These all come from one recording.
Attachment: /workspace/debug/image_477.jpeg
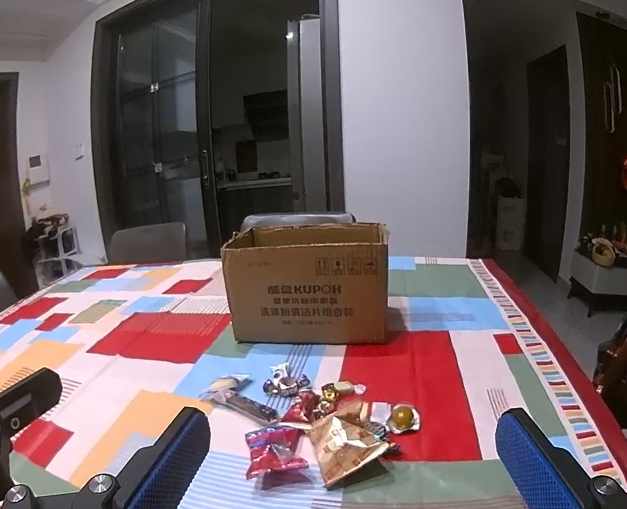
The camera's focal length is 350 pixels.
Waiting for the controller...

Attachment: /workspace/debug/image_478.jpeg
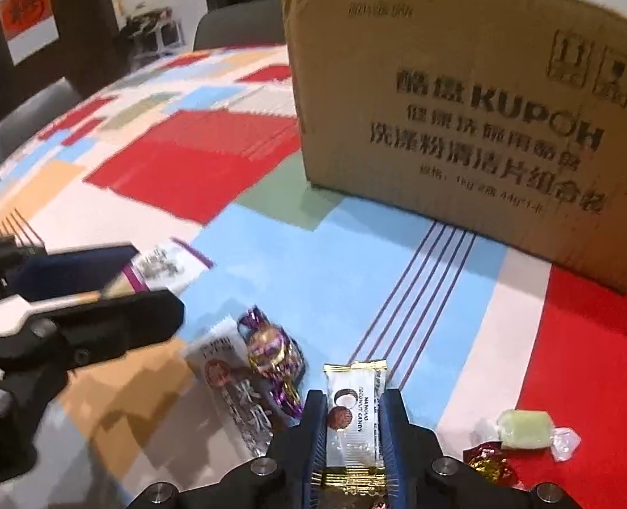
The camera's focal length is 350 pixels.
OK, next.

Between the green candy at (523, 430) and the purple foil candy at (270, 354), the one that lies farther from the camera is the purple foil candy.
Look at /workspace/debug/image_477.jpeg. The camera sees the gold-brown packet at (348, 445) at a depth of 10 inches.
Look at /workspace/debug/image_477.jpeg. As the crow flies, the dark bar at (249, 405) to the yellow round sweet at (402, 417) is 7 inches.
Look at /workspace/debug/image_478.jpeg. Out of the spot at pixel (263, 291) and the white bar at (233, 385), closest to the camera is the white bar at (233, 385).
